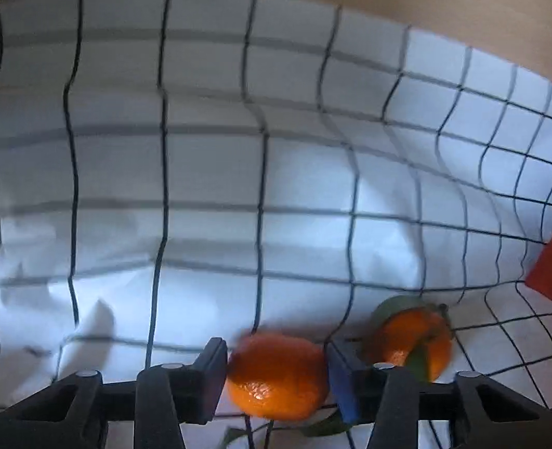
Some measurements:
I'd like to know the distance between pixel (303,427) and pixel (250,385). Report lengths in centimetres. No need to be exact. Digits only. 4
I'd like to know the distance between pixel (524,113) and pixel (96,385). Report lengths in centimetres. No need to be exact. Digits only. 31
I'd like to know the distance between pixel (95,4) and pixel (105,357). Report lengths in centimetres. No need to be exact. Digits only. 18
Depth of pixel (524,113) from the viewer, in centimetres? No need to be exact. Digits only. 25
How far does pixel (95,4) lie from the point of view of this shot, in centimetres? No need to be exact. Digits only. 17
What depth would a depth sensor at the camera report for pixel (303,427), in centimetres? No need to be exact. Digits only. 16
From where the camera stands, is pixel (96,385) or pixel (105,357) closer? pixel (96,385)
